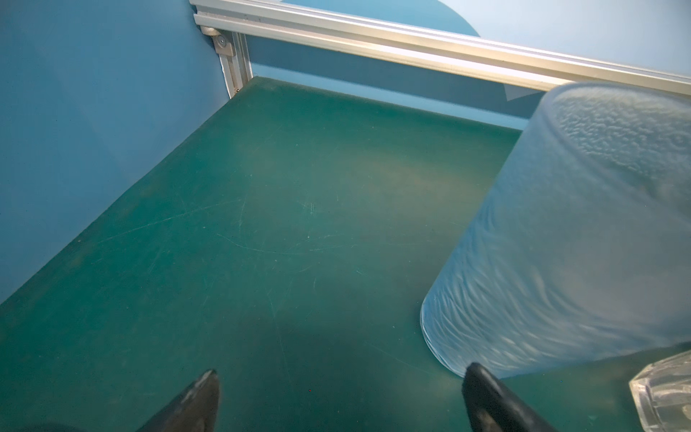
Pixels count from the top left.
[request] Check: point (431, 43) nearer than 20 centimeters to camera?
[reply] No
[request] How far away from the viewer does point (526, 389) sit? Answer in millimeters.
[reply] I'd say 155 millimeters.
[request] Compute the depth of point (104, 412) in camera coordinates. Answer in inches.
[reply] 5.2 inches, roughly.
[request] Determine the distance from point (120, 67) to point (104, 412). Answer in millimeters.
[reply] About 278 millimeters apart.
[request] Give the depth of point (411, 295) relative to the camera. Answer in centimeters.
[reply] About 18.5 centimeters from the camera.
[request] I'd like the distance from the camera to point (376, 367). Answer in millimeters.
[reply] The depth is 154 millimeters.
